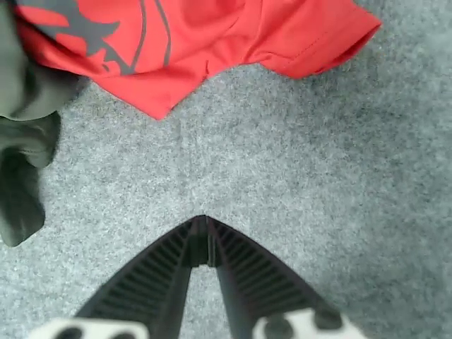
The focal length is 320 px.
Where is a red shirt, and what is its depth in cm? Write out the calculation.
Location: (150, 51)
Opposite edges: (35, 59), (347, 59)
Apparent span = 347 − 35 = 312 px
Real span ≈ 20.1 cm
Distance = focal length × real span ÷ apparent span = 320 × 20.1 ÷ 312 = 20.6 cm
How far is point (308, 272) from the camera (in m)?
0.24
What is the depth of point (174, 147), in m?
0.25
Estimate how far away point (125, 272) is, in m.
0.10
